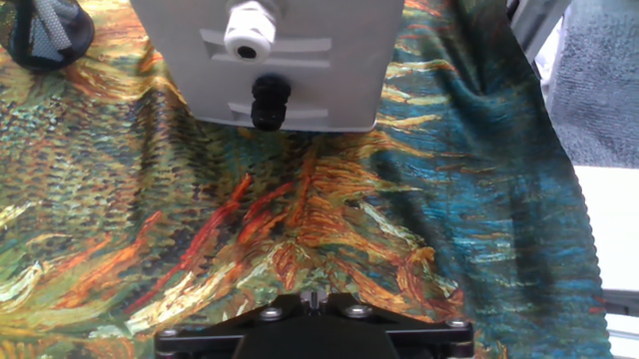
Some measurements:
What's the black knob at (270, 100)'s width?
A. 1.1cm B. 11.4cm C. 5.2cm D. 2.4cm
D
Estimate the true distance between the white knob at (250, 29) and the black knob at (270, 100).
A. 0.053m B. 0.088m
B
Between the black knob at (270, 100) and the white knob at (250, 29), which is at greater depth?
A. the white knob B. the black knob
B
